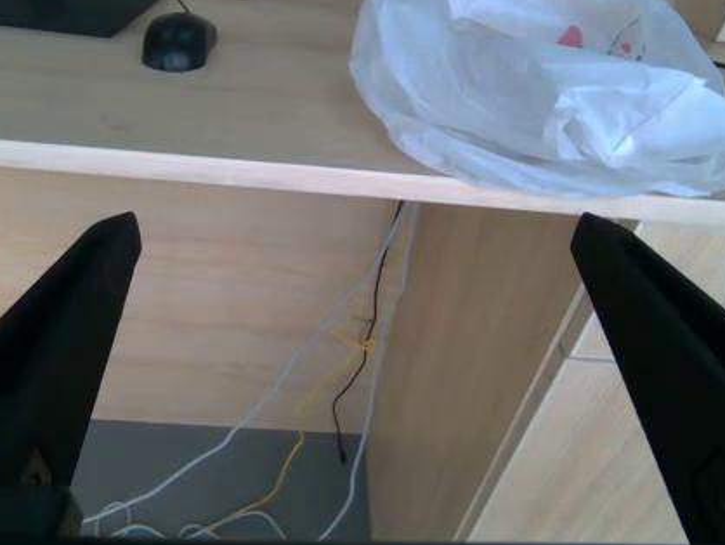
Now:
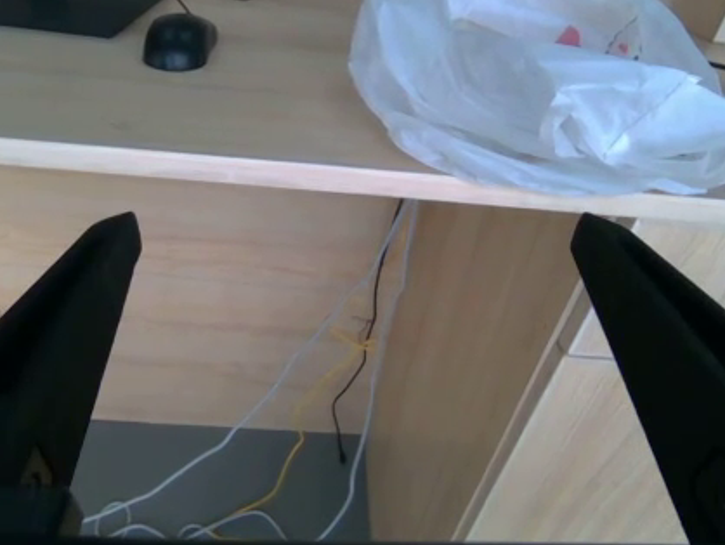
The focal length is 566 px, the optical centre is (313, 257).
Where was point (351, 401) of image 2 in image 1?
[351, 402]
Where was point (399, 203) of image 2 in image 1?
[399, 205]
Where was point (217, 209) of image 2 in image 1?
[217, 209]
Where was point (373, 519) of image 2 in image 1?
[374, 520]
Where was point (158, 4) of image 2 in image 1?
[157, 3]
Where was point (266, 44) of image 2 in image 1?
[266, 43]
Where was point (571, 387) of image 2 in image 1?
[573, 390]
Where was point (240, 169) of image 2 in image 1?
[239, 171]
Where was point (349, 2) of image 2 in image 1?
[350, 1]
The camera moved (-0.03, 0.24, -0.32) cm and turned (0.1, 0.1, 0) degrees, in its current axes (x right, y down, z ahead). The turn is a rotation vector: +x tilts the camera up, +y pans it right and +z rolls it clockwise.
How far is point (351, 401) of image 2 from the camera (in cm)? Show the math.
Same point in image 1: (351, 402)
Lens distortion: small
With the camera's turn undone = (351, 402) rotated by (-0.1, -0.1, 0) degrees = (350, 403)
Shift in y = 403 - 401 = 2 px, too small to triangulate
Depth by eye: about 112.6 cm
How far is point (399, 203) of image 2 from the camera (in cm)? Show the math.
Same point in image 1: (399, 205)
Lens distortion: small
With the camera's turn undone = (399, 205) rotated by (-0.1, -0.1, 0) degrees = (398, 206)
Shift in y = 206 - 203 = 3 px, too small to triangulate
Depth by eye: about 86.8 cm
